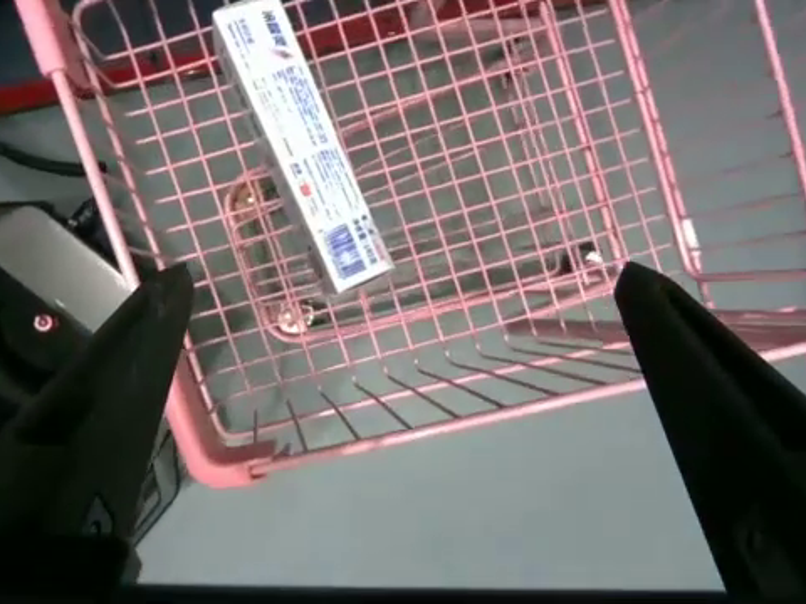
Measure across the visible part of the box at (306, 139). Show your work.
Actual size ≈ 4.7 cm
Opposite edges: (269, 155), (334, 128)
Size in pixels = √((334 - 269)² + (155 - 128)²) = 70 px
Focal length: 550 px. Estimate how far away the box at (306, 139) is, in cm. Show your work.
Distance = focal length × actual size / size in pixels = 550 × 4.7 / 70 = 36.9 cm
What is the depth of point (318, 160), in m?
0.361
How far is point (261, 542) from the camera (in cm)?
104.9
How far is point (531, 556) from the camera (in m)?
1.069
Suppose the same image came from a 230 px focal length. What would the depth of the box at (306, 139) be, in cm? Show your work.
Distance = focal length × actual size / size in pixels = 230 × 4.7 / 70 = 15.4 cm
